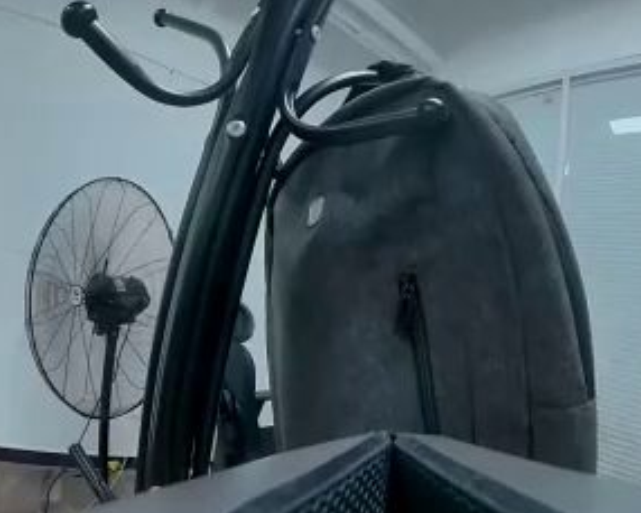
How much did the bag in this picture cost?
The photo doesn't show what the bag cost, so I can't tell.
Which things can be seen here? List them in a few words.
Coat rack, backpack, standing fan, office chair
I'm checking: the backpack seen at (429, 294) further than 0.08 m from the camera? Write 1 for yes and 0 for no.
1
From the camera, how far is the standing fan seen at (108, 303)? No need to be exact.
Somewhere near 1.05 m.
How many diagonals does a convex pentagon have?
A convex pentagon has five diagonals.
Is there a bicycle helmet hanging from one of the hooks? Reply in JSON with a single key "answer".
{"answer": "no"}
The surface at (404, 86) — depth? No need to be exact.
The depth is 0.20 m.
